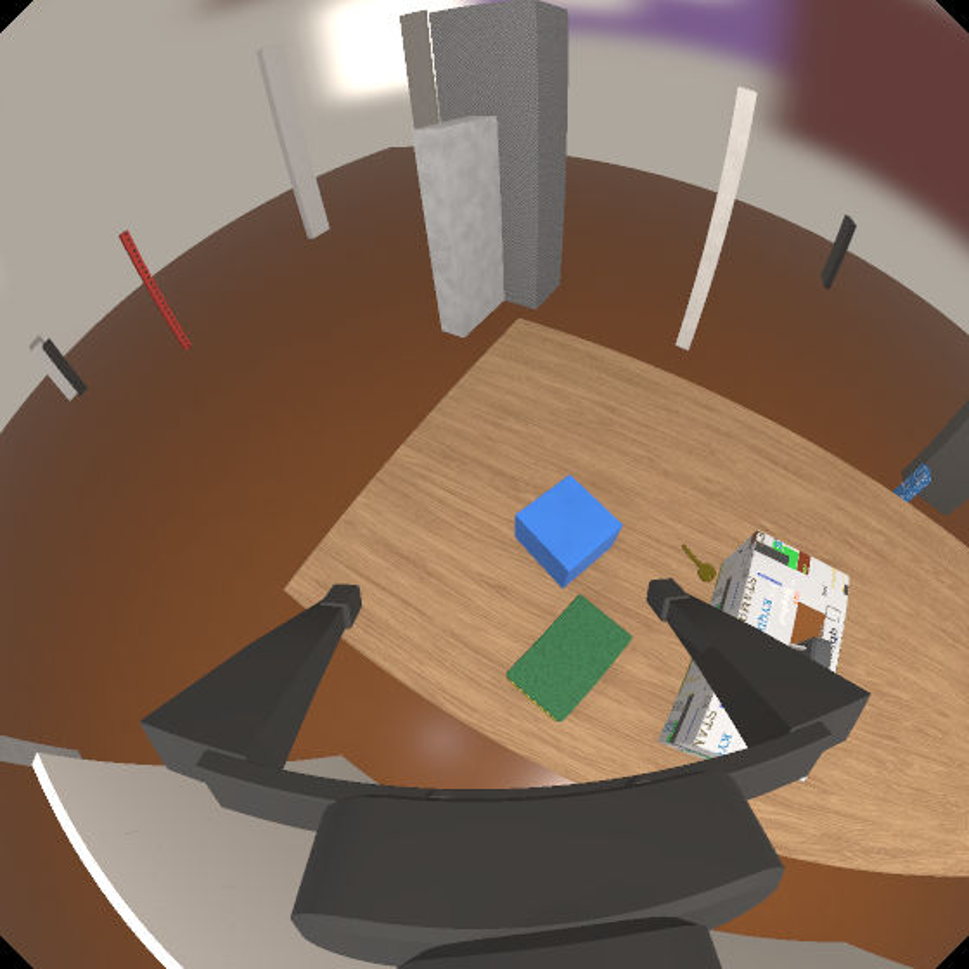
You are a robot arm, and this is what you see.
Prompt: Does the hand have to go higher or lower in its camera image to point at the sponge at (x=568, y=658)?
A: down
B: up
Response: A

Prompt: Approach-axis distance from fingertips to the key, please.
A: 232 mm
B: 362 mm
Response: A

Prompt: Test item: indicate whether the sponge at (x=568, y=658) is located left or right of the gripper.
A: left
B: right
Response: B

Prompt: Which side of the fingers is the key on, and how far over?
A: 233 mm to the right
B: 233 mm to the left
Response: A

Prompt: To center the gripper on the plug, go left or right?
A: right
B: left
Response: A

Prompt: Tool frame: the plug's up/down offset from the tool axis?
A: 106 mm up
B: 106 mm down
Response: B

Prompt: Is the box at (x=566, y=530) left or right of the gripper, and by how much?
A: 72 mm to the right
B: 72 mm to the left
Response: A

Prompt: You're looking through the wrist camera. How would you move to aim straight at the box at (x=772, y=604)?
A: 248 mm to the right; 95 mm up
B: 248 mm to the left; 95 mm down
C: 248 mm to the right; 95 mm down
D: 248 mm to the left; 95 mm up
Response: C

